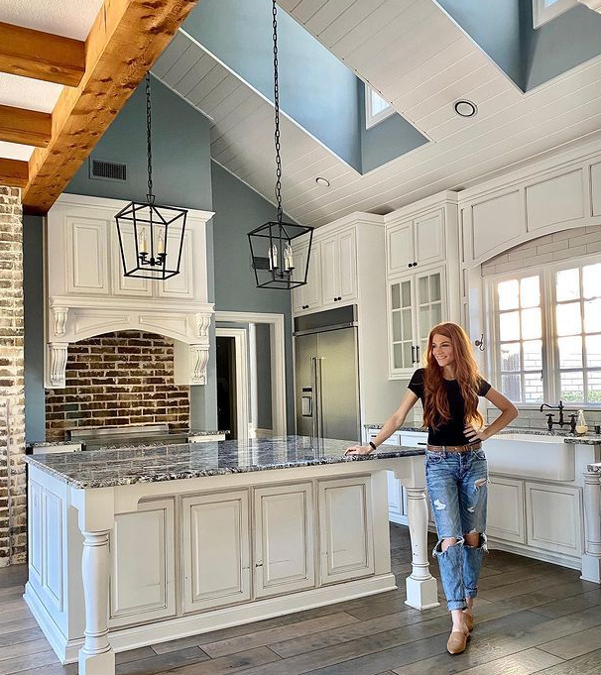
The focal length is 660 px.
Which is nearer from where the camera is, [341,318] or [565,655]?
[565,655]

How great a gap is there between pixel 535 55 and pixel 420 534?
10.3 feet

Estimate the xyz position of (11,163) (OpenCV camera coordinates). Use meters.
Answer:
(-2.04, -1.23, 4.68)

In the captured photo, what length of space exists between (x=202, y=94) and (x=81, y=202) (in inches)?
60.6

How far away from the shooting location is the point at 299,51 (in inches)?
224

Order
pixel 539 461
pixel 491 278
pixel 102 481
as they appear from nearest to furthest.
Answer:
pixel 102 481, pixel 539 461, pixel 491 278

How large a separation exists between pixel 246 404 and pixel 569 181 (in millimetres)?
3920

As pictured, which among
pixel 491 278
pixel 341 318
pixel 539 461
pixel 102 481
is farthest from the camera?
pixel 341 318

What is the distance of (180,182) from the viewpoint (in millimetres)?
6035

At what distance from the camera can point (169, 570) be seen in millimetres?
3150

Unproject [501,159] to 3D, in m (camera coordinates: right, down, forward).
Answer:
(1.52, -1.35, 4.99)

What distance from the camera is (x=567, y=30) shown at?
13.7 feet

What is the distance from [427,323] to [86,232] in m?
2.93

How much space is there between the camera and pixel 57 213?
17.3ft

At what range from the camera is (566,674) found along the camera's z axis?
2.63 meters

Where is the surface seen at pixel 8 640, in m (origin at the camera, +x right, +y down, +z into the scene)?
(-1.40, 1.45, 3.15)

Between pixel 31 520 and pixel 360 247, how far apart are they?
359 cm

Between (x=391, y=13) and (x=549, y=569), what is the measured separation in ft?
11.9

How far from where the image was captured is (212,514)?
3268 millimetres

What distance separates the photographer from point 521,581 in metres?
3.86

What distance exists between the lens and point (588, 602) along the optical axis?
3.46m

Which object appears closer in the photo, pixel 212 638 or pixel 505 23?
pixel 212 638

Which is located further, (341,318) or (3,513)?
(341,318)
